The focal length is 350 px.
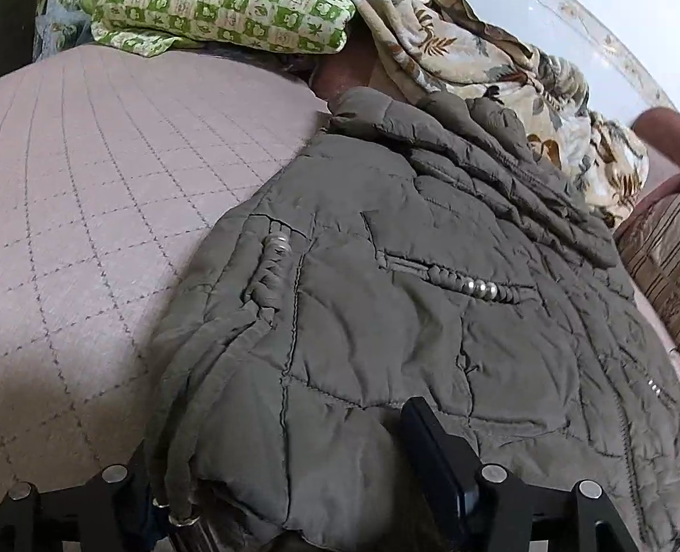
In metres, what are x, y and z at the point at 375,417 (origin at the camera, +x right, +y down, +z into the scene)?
(0.012, 0.046, 0.110)

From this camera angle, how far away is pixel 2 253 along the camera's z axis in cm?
12.0

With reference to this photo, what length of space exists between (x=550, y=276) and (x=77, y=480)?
35.4cm

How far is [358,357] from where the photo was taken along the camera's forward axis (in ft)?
0.419

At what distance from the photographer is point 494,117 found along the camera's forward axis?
0.424m

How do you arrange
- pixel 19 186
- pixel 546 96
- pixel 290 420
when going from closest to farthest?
1. pixel 290 420
2. pixel 19 186
3. pixel 546 96

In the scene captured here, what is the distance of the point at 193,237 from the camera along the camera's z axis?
0.601ft

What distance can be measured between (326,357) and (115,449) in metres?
0.082

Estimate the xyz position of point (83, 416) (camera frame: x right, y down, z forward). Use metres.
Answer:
(-0.089, 0.048, 0.093)

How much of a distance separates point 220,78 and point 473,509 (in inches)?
22.81

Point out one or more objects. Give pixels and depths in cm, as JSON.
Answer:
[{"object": "pink quilted bed cover", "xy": [20, 225], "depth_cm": 13.6}, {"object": "olive puffer jacket", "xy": [423, 329], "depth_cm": 16.2}]

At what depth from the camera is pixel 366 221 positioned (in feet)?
0.687

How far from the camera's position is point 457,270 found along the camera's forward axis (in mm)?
210

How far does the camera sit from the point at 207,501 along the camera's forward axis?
2.97 inches

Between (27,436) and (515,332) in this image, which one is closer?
(27,436)

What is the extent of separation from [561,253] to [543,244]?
2.9 cm

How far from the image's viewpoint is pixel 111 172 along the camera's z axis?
202mm
